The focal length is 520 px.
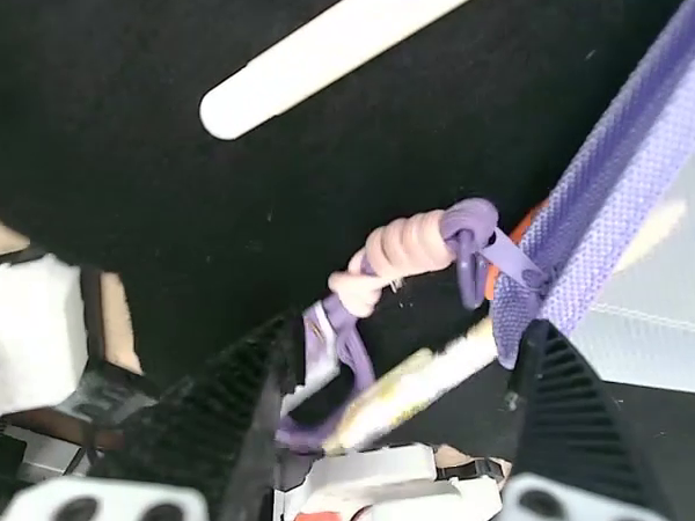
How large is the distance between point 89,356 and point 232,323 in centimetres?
5.7

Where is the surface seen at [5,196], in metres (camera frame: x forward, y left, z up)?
(0.139, 0.091, 0.017)

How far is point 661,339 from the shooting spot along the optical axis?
0.624ft

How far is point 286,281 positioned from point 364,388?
63mm

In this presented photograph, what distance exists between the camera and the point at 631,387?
21.4 centimetres

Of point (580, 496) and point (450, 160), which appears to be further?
point (450, 160)

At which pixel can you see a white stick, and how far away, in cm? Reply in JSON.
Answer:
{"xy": [334, 43], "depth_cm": 11.1}

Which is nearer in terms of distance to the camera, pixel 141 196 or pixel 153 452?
pixel 153 452

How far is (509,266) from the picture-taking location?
13.7cm

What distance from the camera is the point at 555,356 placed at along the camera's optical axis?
111mm

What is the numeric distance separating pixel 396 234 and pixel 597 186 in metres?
0.050

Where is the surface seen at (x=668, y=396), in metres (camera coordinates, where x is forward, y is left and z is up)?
(0.221, -0.133, -0.056)

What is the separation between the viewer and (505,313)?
0.145m

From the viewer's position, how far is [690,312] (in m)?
0.183

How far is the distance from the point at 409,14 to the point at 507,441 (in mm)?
197

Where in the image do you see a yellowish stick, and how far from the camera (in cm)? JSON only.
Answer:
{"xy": [425, 373], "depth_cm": 18.4}

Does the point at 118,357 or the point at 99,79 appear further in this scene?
the point at 118,357

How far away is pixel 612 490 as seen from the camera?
7.8cm

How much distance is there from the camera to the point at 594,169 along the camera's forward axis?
4.84 inches
